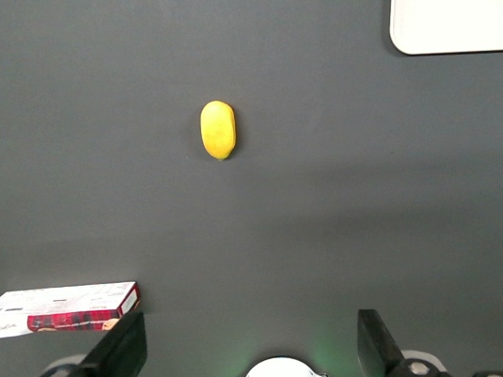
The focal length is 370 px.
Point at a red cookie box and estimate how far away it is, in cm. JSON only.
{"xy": [57, 309], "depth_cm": 60.7}
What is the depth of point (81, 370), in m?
0.108
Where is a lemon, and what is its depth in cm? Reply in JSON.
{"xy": [218, 131], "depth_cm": 52.5}
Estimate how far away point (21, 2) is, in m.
0.516
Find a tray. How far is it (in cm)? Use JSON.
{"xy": [479, 12], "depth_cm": 52.0}
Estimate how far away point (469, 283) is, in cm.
64.7
